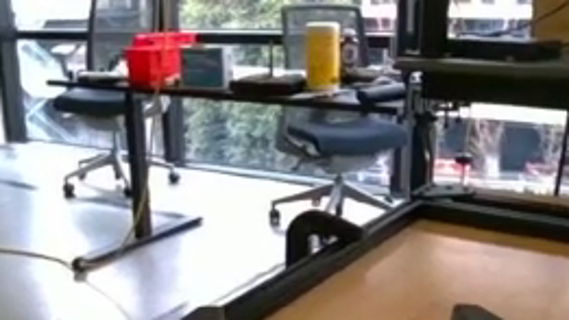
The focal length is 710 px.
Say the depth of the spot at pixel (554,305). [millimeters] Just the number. 585
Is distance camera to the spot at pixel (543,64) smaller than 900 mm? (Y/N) N
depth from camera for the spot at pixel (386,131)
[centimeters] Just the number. 281.0
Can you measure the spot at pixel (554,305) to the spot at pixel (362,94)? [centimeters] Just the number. 163.6
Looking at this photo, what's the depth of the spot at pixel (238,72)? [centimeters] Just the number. 249.8
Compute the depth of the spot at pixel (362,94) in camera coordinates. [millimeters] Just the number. 2189
